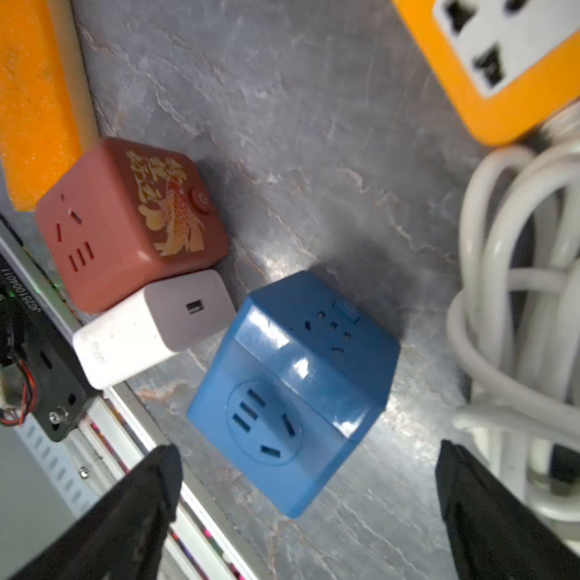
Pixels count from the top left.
Of the sponge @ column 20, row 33 and the white charger, the object farther from the gripper's fingertips is the sponge.
The way the blue socket cube @ column 288, row 403 must go, vertically in the frame, to land at the white charger is up.
the depth move for the blue socket cube @ column 288, row 403 to reach the sponge, relative to the camera, is farther
If the robot picked up the white charger, it would carry it to the blue socket cube @ column 288, row 403 by moving it to the right in the frame.
